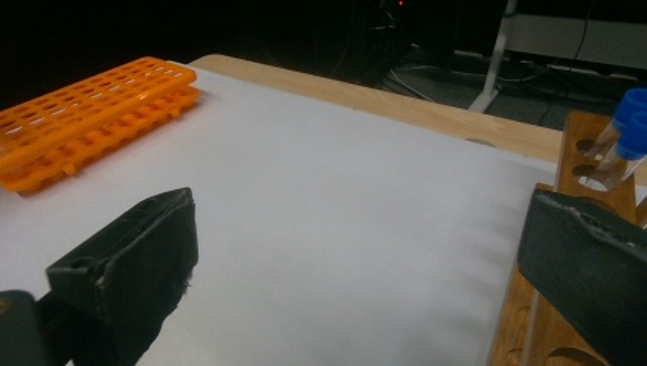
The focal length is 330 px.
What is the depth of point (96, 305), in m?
0.056
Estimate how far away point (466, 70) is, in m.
1.867
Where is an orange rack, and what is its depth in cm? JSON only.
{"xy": [66, 127], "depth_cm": 35.1}
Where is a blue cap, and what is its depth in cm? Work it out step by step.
Pixel: (632, 141)
Edges: (631, 115), (631, 159)
Apparent size = 159 - 115 = 44 px
Actual size: about 2.1 cm
Depth = focal length * actual size / apparent size = 330 * 2.1 / 44 = 15.8 cm
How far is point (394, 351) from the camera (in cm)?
20.4
